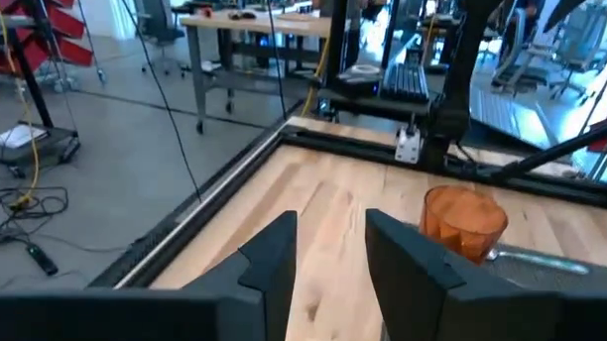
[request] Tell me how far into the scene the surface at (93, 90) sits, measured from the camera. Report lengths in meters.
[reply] 4.043 meters.
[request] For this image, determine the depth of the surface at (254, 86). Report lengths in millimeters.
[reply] 3357 millimeters.
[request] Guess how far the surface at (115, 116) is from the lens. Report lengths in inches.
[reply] 134.7 inches.
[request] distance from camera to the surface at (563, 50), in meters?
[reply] 4.582 meters.
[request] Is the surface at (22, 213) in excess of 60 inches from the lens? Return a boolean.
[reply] True
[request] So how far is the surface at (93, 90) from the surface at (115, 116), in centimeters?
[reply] 99.9 centimeters.
